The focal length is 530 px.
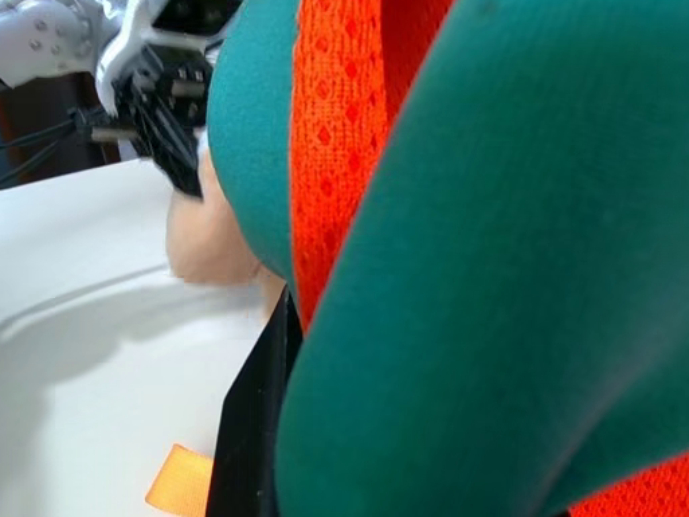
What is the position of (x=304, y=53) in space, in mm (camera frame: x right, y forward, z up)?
(-5, 63, 25)

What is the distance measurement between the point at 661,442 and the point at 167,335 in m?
0.349

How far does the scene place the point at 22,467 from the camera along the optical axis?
0.273 metres

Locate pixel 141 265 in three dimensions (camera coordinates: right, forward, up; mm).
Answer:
(-181, 459, -6)

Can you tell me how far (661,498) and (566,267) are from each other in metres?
0.077

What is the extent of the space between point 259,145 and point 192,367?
0.963 feet

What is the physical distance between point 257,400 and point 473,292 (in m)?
0.031

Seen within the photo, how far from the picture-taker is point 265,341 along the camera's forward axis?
0.070 m

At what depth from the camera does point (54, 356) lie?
35.7cm

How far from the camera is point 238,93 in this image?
0.249ft

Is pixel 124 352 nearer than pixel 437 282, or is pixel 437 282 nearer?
pixel 437 282

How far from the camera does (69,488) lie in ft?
0.854

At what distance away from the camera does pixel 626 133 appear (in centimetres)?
4.9

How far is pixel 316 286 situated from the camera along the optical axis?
0.218ft

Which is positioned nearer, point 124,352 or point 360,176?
point 360,176

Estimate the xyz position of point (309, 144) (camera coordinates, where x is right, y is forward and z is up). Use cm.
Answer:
(-0.4, 6.3, 1.4)

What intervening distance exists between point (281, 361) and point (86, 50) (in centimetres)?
29.9

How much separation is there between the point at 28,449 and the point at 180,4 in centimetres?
25.4

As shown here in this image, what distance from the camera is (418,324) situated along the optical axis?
5.2cm

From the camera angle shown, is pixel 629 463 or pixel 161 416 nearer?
pixel 629 463

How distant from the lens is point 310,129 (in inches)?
2.47
